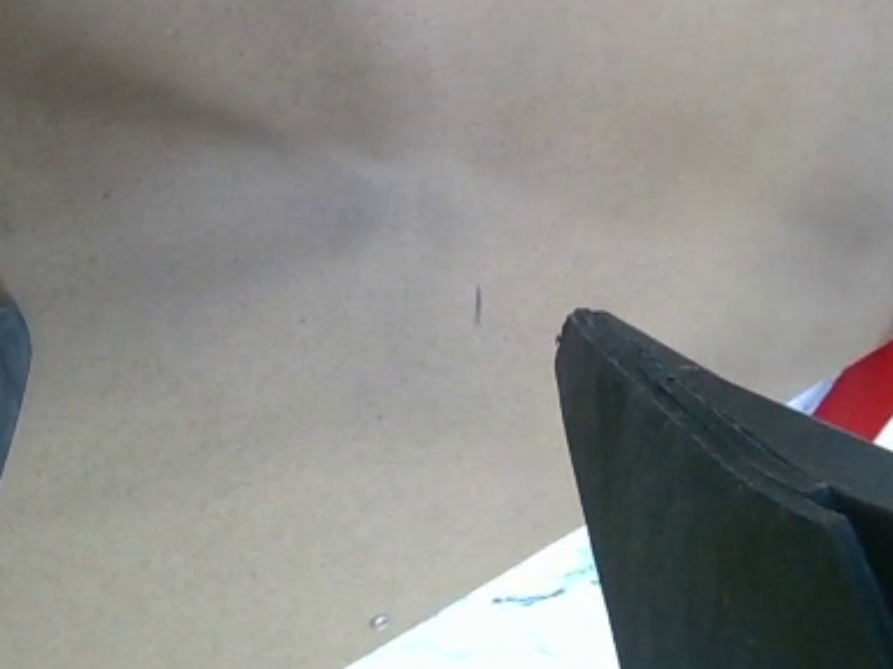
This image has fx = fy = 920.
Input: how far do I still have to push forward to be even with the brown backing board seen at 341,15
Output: 0.044 m in the pointing direction.
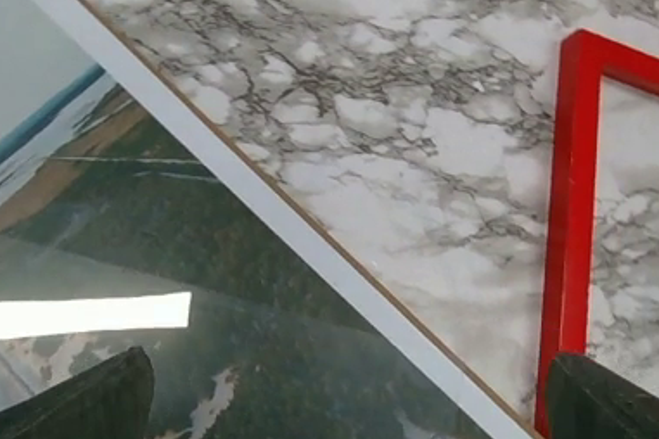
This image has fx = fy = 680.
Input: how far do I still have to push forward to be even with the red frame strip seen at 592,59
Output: 0.318 m in the pointing direction.
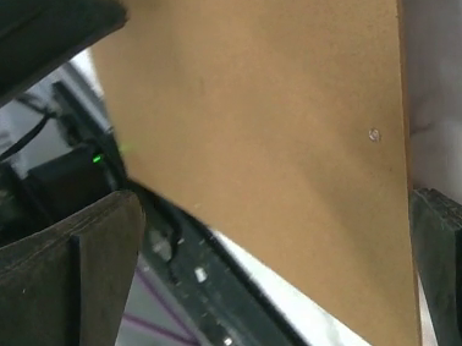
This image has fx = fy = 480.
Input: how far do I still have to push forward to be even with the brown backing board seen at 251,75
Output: 0.084 m in the pointing direction.
